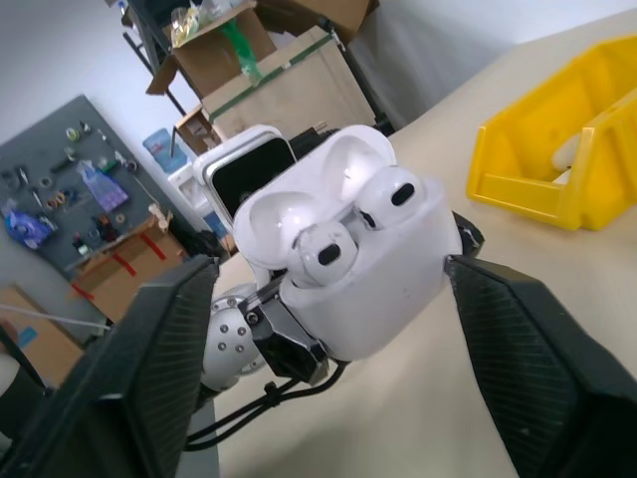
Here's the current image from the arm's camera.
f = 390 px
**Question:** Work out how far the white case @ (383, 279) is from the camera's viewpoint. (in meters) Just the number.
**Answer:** 0.108

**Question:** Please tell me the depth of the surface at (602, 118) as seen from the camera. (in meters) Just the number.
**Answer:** 0.253

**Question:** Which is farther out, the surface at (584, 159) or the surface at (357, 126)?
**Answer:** surface at (584, 159)

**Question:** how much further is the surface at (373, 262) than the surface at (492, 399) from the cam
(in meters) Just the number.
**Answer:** 0.027

